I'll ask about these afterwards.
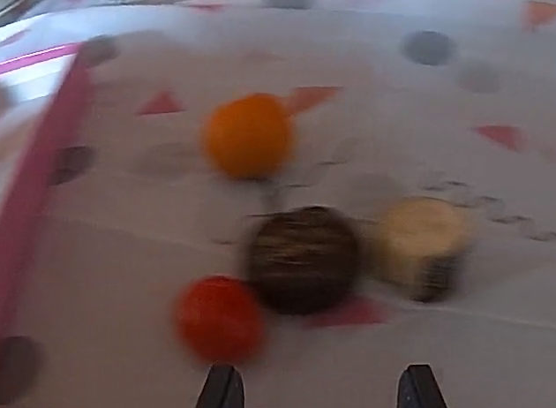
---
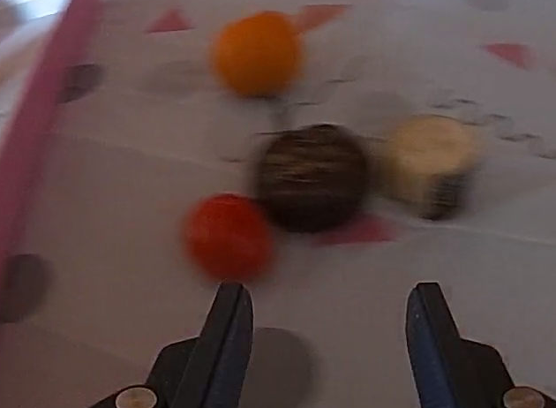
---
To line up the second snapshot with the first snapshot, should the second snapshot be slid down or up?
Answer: down
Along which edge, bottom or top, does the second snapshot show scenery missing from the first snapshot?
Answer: bottom
